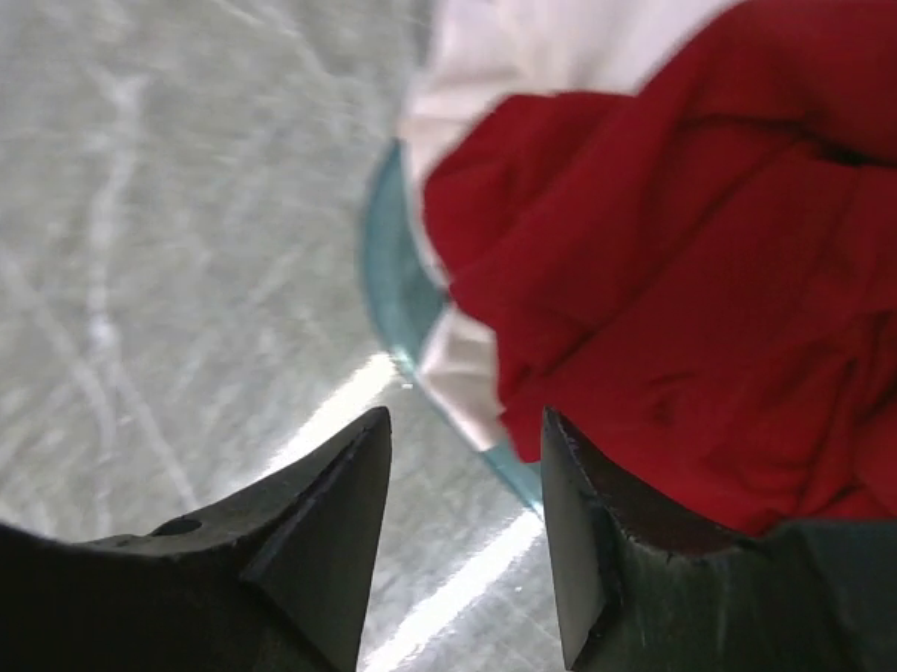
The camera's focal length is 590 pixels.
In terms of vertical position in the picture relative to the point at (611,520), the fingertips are further up.
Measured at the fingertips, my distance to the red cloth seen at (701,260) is 8.2 centimetres.
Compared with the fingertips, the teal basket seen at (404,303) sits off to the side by 2.9 centimetres left.
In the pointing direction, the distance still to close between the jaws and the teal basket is 9.2 centimetres.
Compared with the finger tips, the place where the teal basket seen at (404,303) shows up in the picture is higher.
